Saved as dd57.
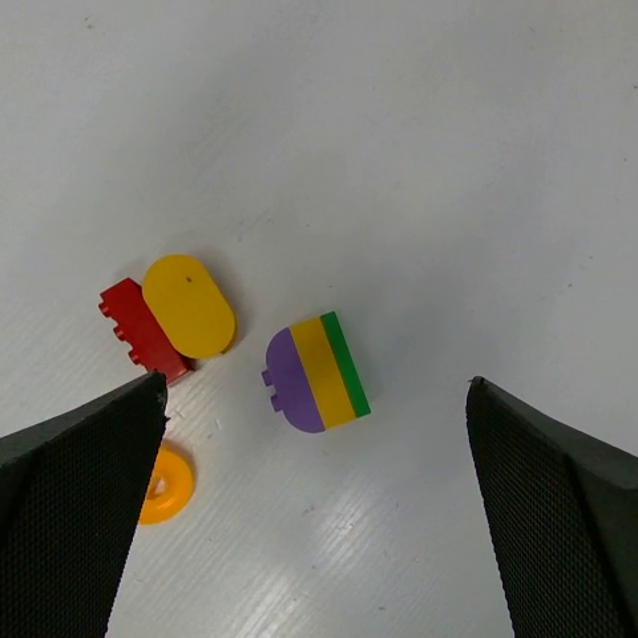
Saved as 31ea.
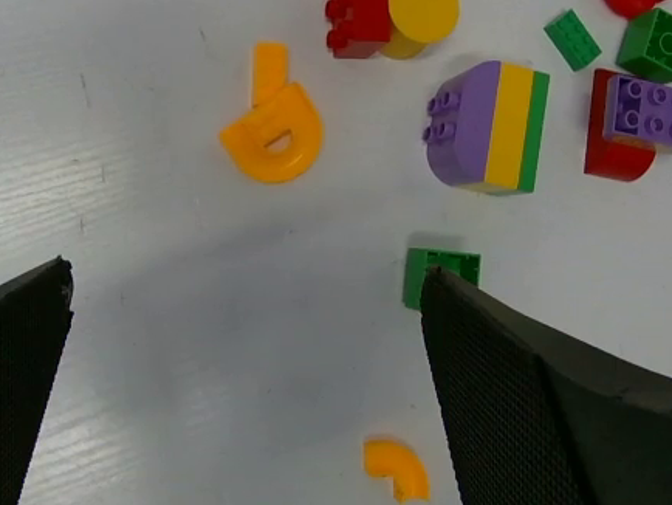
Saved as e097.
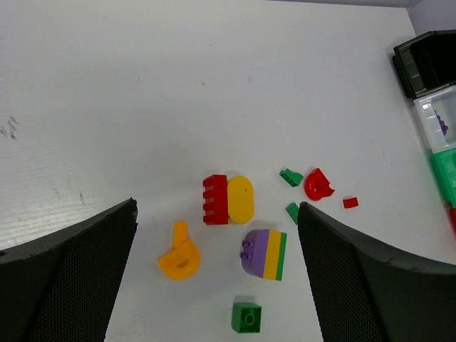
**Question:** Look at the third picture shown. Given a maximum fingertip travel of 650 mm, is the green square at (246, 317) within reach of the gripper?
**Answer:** yes

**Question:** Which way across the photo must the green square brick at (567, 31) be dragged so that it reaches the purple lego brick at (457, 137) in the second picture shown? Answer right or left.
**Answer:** left

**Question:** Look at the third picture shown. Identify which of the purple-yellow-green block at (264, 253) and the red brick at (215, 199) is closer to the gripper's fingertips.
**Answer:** the red brick

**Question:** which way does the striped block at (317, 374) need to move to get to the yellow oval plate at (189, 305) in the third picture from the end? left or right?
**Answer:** left

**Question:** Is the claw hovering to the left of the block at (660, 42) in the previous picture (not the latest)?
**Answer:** yes

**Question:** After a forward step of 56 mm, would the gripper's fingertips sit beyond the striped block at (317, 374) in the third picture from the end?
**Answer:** no

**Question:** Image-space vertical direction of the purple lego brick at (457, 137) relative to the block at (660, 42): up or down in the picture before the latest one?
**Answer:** down

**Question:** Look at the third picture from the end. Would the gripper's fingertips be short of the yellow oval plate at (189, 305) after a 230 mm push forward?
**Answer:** no

